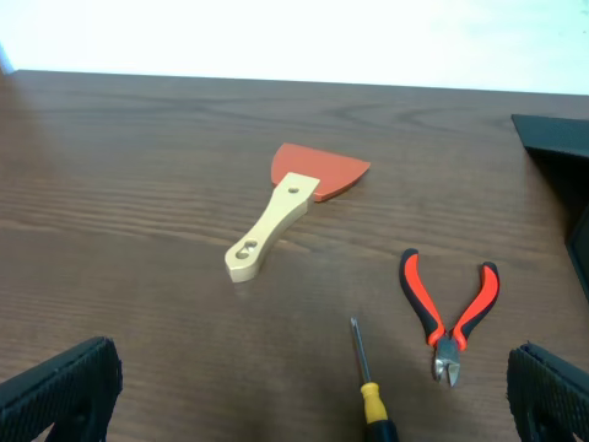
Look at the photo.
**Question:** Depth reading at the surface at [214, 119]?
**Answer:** I'd estimate 0.513 meters.

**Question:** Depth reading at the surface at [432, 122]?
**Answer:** I'd estimate 0.490 meters.

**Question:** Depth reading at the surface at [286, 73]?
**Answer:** I'd estimate 0.602 meters.

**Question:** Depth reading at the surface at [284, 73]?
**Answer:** I'd estimate 0.602 meters.

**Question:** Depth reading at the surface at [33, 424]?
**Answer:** I'd estimate 0.070 meters.

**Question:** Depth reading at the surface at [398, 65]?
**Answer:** I'd estimate 0.563 meters.

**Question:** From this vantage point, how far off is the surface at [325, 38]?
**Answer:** Looks like 0.557 meters.

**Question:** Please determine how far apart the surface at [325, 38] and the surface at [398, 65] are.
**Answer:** They're about 0.110 meters apart.

